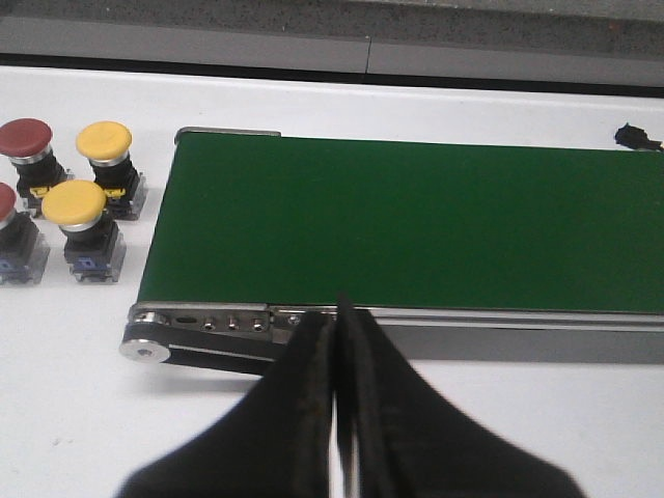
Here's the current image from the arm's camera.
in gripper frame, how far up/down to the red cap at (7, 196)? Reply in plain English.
Go 2.8 cm down.
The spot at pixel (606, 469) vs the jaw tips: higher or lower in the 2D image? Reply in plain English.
The spot at pixel (606, 469) is lower in the 2D image.
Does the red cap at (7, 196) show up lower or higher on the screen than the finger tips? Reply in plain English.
The red cap at (7, 196) is higher in the photo.
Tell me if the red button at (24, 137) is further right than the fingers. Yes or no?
No.
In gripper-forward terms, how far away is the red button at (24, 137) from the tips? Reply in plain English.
27.6 cm forward.
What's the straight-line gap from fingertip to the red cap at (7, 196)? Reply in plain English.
Roughly 31.2 cm.
